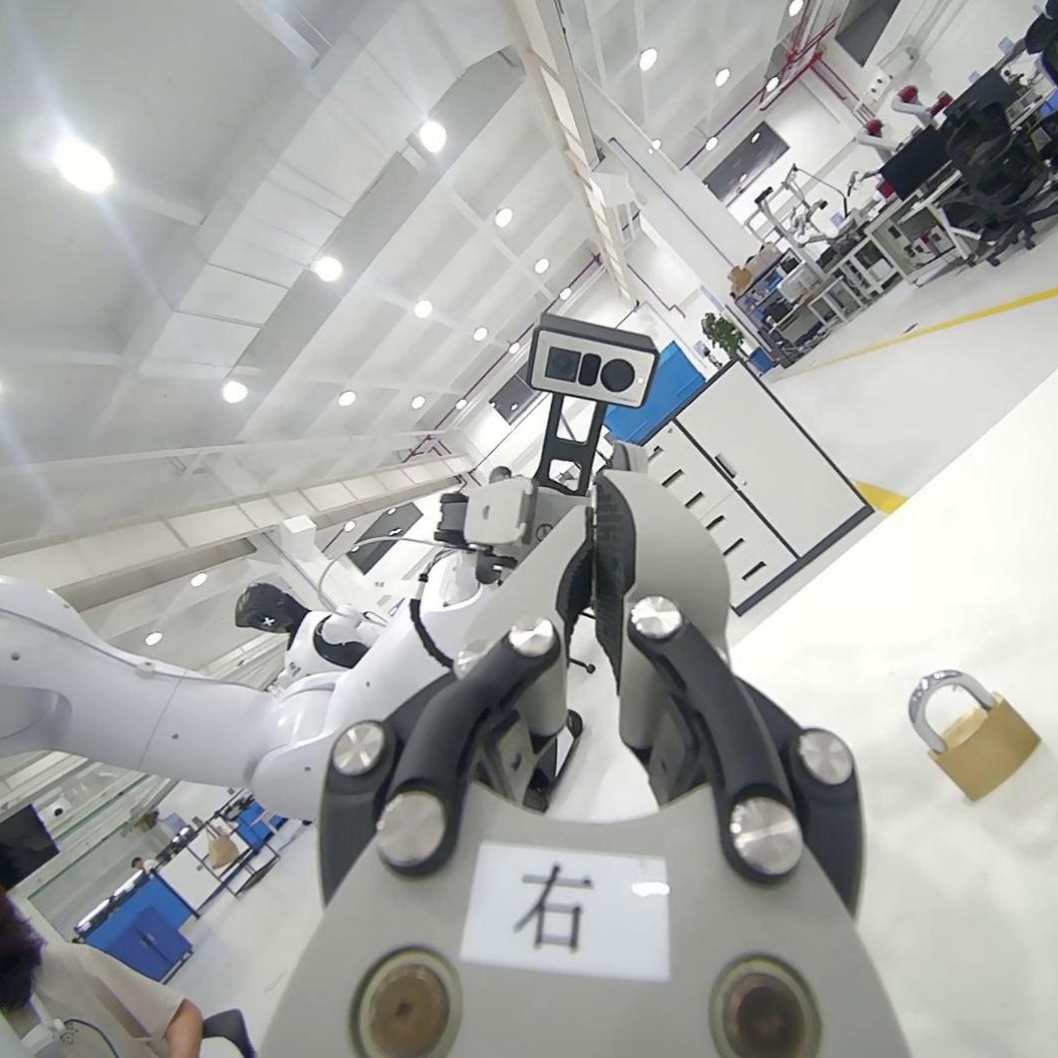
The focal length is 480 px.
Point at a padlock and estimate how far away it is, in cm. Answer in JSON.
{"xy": [982, 750], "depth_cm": 21.3}
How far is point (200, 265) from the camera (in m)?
2.79
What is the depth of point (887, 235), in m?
4.66
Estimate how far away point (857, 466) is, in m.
2.61
